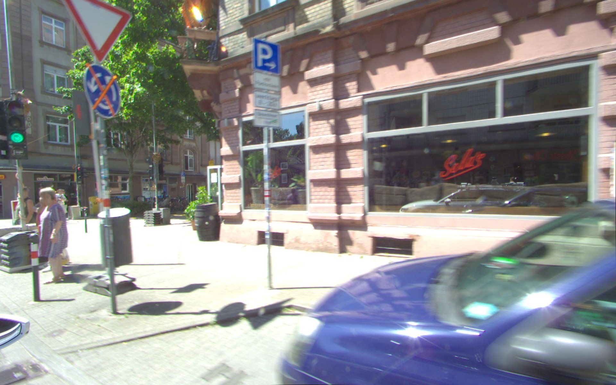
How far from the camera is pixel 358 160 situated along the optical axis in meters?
6.49

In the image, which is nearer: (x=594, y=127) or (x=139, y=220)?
(x=594, y=127)

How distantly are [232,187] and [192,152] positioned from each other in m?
28.2

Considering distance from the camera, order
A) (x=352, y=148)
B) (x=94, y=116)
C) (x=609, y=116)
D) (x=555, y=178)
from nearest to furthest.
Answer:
1. (x=94, y=116)
2. (x=609, y=116)
3. (x=352, y=148)
4. (x=555, y=178)

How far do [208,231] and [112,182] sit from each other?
2294 centimetres

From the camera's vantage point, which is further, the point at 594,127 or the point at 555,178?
the point at 555,178

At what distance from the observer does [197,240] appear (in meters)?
8.60

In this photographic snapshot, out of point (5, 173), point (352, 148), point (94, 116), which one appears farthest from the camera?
point (5, 173)

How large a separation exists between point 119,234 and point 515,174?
9.30m

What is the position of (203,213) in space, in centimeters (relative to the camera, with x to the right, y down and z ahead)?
(-284, 41, 854)

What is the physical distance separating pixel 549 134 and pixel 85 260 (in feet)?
40.7

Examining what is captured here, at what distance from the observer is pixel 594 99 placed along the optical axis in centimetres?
451

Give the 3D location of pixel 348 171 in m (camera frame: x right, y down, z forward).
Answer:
(0.83, -0.53, 6.52)

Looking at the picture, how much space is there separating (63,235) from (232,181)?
11.9 feet

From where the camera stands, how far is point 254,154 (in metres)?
8.62

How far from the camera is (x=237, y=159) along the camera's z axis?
809 cm

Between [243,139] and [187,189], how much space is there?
27565 millimetres

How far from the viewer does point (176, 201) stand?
2986 cm

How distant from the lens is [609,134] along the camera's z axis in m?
4.44

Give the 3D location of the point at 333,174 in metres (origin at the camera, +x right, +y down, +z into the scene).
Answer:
(0.53, -0.50, 6.71)

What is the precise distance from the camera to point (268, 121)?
4.58m

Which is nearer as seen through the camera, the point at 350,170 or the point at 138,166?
the point at 350,170

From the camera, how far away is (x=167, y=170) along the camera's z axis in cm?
3122
